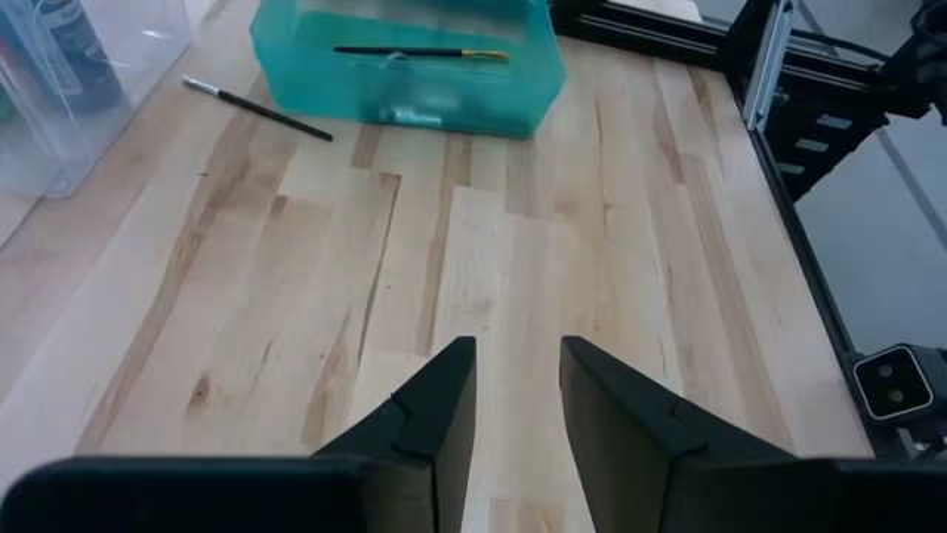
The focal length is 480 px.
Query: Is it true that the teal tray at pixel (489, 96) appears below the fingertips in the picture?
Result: no
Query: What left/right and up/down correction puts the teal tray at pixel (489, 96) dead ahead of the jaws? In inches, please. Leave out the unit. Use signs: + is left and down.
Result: [0.1, -2.2]
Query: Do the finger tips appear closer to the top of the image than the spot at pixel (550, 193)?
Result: no
